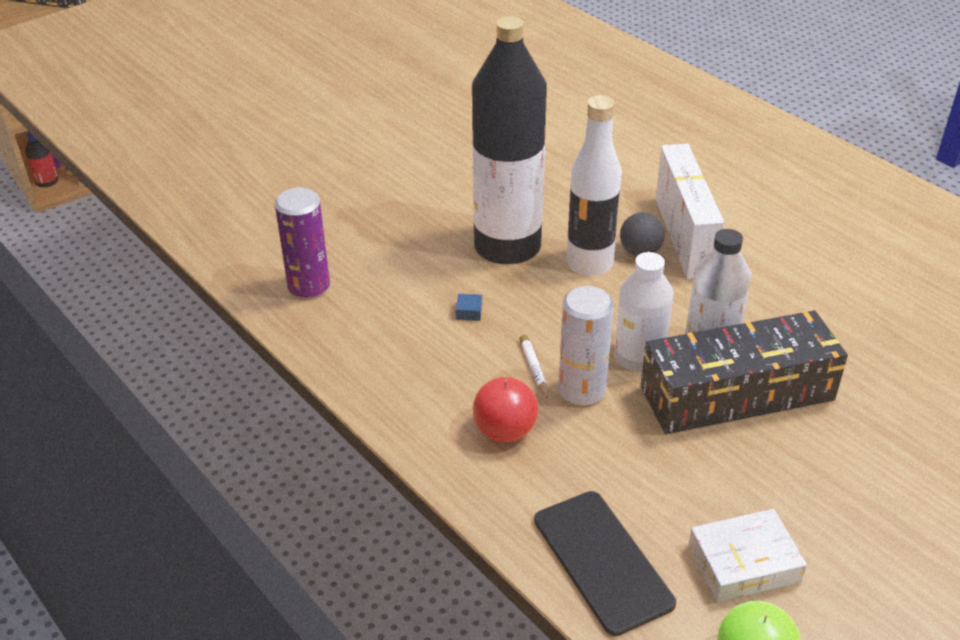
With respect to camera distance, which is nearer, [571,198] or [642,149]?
[571,198]

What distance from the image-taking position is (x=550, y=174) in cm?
158.8

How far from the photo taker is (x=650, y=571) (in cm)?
107.5

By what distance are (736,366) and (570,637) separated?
1.134 ft

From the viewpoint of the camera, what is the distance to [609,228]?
1.378 meters

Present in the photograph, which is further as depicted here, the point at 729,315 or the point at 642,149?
the point at 642,149

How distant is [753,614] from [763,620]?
0.035 feet

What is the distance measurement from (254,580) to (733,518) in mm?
563

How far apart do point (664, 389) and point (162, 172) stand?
0.812 meters

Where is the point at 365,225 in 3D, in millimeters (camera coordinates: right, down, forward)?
(-152, -125, 1502)

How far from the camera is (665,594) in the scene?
105.5 centimetres

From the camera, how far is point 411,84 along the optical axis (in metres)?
1.778

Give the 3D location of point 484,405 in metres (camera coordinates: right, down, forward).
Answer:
(0.005, 0.089, 1.177)

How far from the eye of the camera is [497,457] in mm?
1195

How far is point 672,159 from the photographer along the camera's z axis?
4.790 feet

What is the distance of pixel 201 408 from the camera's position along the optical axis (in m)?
2.406
